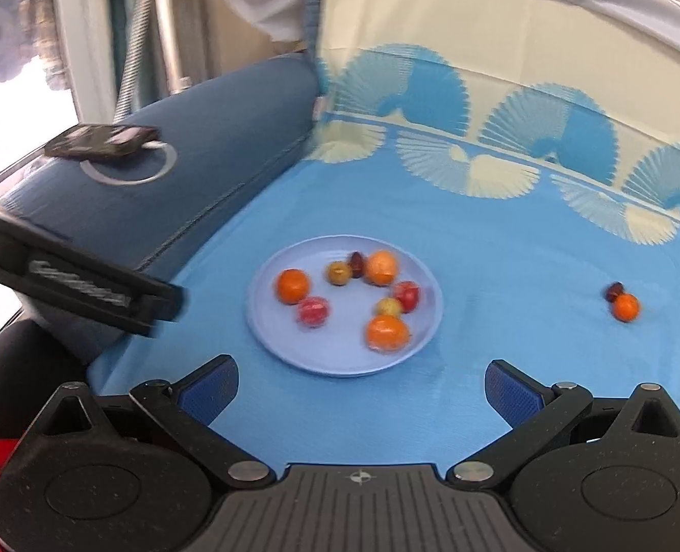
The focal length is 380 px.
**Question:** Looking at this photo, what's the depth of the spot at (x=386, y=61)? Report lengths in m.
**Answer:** 0.641 m or so.

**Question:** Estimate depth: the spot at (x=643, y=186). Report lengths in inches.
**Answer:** It's about 21.6 in away.

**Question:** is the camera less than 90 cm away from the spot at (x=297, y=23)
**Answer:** Yep.

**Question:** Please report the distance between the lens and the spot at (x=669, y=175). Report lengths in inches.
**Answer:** The depth is 20.1 in.

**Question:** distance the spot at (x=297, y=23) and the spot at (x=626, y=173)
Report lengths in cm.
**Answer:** About 75.0 cm, straight-line.

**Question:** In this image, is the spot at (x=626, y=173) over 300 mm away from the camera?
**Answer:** Yep.

